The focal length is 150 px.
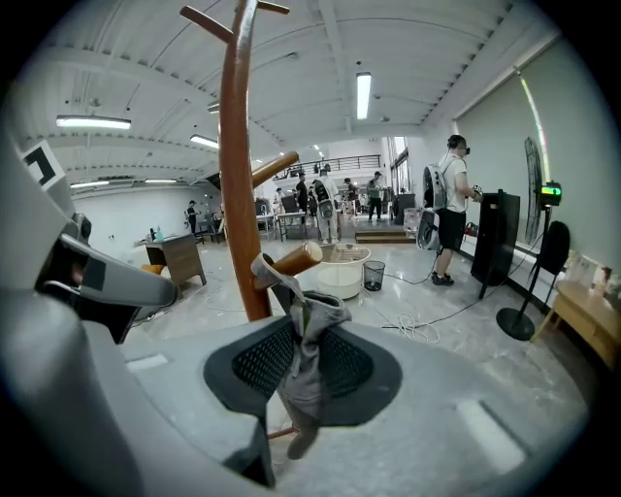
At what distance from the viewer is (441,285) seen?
127.0 centimetres

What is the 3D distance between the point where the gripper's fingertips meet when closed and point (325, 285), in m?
1.28

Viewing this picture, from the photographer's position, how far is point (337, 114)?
243.1 cm

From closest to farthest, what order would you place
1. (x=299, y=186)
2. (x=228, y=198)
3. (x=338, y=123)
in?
(x=228, y=198), (x=338, y=123), (x=299, y=186)

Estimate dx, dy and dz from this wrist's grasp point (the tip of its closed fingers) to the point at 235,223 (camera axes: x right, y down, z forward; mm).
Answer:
(-64, -75, 28)

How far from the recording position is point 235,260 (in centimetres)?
14.7

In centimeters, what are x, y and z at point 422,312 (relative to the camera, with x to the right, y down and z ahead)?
(98.2, 56.2, 100.8)

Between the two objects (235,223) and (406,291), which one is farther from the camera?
(406,291)

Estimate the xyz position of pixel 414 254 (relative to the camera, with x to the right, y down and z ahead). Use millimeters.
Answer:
(1851, 146, 2212)

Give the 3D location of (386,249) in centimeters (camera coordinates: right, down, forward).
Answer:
(151.1, 6.9, 261.3)

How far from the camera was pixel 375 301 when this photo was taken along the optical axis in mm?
1280

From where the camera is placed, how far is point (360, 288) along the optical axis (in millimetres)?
1520

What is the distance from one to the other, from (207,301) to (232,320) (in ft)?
1.93

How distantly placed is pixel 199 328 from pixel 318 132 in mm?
4477

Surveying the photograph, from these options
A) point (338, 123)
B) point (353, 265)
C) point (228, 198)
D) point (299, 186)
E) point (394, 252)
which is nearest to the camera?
point (228, 198)

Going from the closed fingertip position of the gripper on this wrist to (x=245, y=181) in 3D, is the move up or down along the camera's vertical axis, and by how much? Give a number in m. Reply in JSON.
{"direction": "up", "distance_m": 0.116}

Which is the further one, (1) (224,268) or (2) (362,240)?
(2) (362,240)

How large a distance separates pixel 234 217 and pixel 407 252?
9.488 feet

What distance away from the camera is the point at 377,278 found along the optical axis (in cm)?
144.7

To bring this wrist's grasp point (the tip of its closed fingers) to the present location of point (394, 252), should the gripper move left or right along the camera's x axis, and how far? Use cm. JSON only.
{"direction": "right", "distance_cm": 157.0}

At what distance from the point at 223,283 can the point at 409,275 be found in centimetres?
252.1

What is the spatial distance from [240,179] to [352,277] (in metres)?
1.30

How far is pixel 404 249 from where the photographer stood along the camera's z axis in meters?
2.49

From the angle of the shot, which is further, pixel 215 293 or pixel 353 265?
pixel 215 293

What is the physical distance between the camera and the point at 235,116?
0.11m

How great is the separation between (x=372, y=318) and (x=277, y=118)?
374.7 centimetres

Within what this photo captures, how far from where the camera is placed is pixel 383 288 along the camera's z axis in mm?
1454
